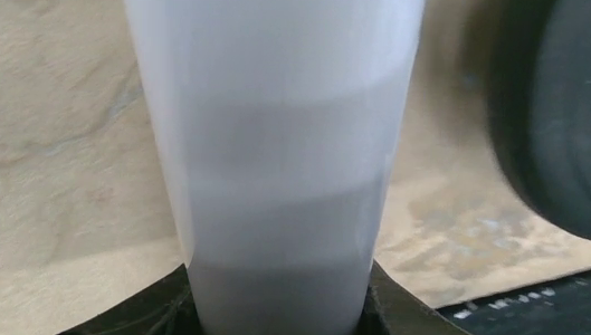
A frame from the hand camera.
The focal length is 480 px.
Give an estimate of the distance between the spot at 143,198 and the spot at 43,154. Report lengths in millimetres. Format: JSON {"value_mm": 30}
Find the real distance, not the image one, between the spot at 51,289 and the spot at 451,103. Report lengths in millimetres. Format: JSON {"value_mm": 142}
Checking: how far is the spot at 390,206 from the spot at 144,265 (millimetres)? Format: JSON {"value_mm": 87}
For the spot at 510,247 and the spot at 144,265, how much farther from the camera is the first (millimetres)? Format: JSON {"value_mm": 45}
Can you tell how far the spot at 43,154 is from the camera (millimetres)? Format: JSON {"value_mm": 132}
